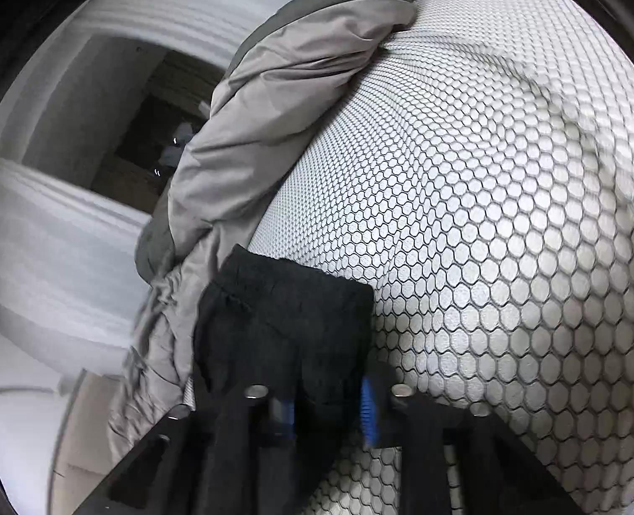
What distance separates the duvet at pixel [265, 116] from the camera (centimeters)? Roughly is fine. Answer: 34
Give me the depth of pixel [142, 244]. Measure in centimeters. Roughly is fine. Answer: 70
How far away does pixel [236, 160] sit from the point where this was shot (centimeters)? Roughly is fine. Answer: 40
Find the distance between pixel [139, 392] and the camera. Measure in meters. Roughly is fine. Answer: 0.77
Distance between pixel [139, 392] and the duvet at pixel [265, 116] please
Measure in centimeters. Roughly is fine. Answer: 109
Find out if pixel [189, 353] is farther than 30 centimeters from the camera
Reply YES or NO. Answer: YES.
